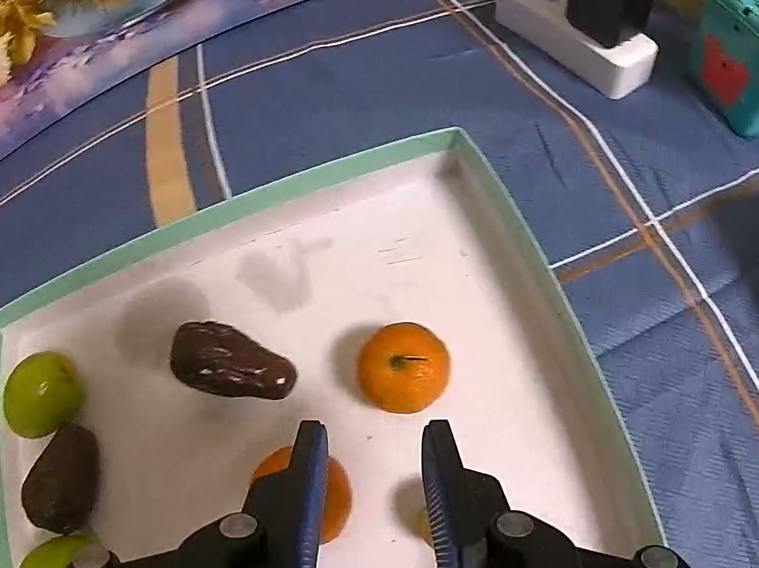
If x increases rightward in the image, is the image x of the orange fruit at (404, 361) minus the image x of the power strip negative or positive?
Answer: negative
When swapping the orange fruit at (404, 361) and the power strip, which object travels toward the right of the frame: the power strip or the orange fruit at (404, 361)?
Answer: the orange fruit
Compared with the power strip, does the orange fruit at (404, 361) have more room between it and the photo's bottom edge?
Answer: no
